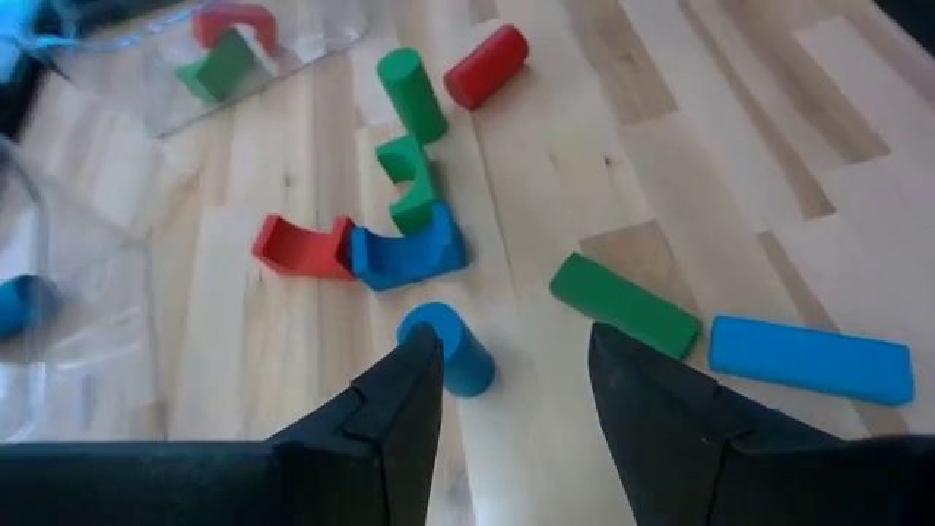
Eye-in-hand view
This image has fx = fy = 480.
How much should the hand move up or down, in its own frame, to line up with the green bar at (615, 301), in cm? For the arm to point straight at the green bar at (615, 301), its up/down shift in the gripper's frame is 4.3 cm down.
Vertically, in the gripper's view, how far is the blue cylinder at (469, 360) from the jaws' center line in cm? The TCP, moving up or down in the tool frame to center on the blue cylinder at (469, 360), needs to go 5.7 cm down.
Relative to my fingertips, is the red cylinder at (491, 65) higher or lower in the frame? In the frame, the red cylinder at (491, 65) appears higher than the fingertips.
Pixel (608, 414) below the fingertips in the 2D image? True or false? True.
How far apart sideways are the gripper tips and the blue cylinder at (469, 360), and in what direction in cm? The side offset from the fingertips to the blue cylinder at (469, 360) works out to 1.2 cm left.
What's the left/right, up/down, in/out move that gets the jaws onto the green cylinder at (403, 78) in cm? Using the gripper's own axes, the move from the fingertips to the green cylinder at (403, 78) is 5.3 cm left, 6.6 cm up and 21.5 cm forward.
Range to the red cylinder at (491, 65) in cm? The red cylinder at (491, 65) has a depth from the camera of 33.2 cm.
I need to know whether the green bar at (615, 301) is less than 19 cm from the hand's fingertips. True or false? True.
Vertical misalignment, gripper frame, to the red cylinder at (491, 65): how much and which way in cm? To line the gripper up with the red cylinder at (491, 65) in its own frame, it must move 7.6 cm up.
